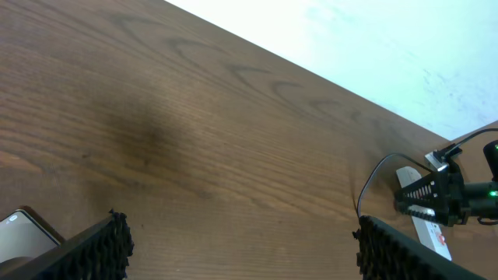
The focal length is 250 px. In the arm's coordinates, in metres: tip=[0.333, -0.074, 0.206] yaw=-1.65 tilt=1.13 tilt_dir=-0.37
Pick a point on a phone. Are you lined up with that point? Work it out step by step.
Phone: at (26, 240)
Where the gripper would land, going straight down: (136, 277)
Offset right in the picture ≈ -0.095 m
Offset up in the picture ≈ 0.021 m
Picture right, in the arm's axes = (cos(yaw), sin(yaw)) = (cos(-1.65), sin(-1.65)) = (-0.079, -0.997)
Picture up, in the arm's axes = (-sin(yaw), cos(yaw)) = (0.997, -0.079)
Move = offset right × picture right + offset up × picture up = -0.095 × (-0.079, -0.997) + 0.021 × (0.997, -0.079) = (0.028, 0.093) m
Target = tip + move = (0.333, -0.074) + (0.028, 0.093) = (0.361, 0.019) m
Distance to move = √(0.028² + 0.093²) = 0.097 m
Lined up (within 0.02 m)? 0.097 ≥ 0.02, so no
